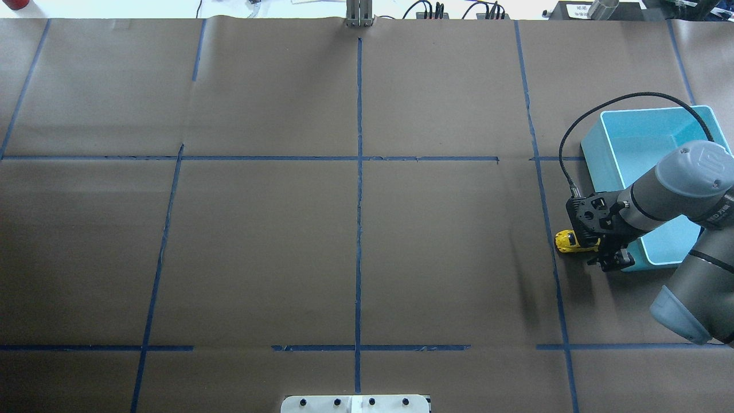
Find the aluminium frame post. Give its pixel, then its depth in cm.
(359, 12), 99.3 cm
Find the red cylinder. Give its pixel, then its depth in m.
(16, 4), 1.160 m
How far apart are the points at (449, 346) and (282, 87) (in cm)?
69.1
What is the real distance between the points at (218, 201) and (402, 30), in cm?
62.5
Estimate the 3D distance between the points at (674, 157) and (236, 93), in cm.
85.9
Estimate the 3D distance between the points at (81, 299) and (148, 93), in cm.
47.9
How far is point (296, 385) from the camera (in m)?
0.73
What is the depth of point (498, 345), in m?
0.76
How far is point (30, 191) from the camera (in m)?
0.86
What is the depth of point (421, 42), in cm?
102.0
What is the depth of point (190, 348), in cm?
75.5
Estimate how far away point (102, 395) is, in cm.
71.8
